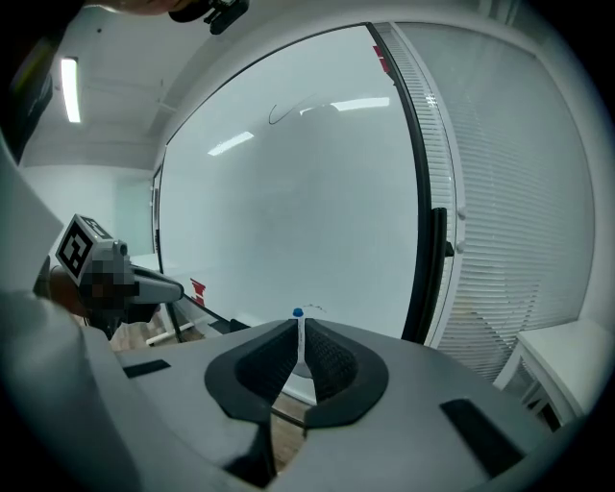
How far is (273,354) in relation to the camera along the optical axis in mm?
69

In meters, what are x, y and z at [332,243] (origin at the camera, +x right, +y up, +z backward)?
(0.043, 0.005, -0.238)

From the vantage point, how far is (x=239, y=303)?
1.186ft

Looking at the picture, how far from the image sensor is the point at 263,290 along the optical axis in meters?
0.316

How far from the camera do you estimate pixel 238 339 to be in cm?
6.6

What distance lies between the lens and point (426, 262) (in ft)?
0.573

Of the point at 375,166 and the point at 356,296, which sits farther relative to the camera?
the point at 356,296

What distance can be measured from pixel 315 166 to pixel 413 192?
0.165 meters

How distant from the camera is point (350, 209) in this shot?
0.723 feet

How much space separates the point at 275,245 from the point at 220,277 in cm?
23.5

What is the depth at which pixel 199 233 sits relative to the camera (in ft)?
1.386

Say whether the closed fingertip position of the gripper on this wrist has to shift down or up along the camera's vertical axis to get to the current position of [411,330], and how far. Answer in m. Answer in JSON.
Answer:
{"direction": "down", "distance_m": 0.083}

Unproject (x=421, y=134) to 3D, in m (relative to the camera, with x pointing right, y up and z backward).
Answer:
(0.178, 0.176, -0.156)

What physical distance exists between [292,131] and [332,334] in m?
0.336

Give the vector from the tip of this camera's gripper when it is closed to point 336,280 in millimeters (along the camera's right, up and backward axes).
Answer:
(58, -4, -134)

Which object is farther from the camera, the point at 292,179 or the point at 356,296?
the point at 292,179

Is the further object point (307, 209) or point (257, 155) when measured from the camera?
point (257, 155)

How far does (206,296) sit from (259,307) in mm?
278

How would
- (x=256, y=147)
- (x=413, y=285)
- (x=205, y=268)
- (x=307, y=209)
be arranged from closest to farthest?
1. (x=413, y=285)
2. (x=307, y=209)
3. (x=256, y=147)
4. (x=205, y=268)

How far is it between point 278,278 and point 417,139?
35.1 centimetres

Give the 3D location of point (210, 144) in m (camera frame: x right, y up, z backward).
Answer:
(-0.317, 0.338, -0.368)

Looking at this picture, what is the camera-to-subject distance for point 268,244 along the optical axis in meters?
0.296

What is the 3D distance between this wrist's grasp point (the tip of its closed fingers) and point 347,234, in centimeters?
15.7

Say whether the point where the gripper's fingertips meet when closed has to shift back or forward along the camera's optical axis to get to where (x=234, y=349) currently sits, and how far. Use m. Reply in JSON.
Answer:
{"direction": "back", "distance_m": 0.050}

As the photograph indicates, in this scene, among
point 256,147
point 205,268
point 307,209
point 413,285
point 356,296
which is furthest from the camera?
point 205,268

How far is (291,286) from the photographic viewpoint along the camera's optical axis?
281 millimetres

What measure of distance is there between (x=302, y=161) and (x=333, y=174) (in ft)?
0.225
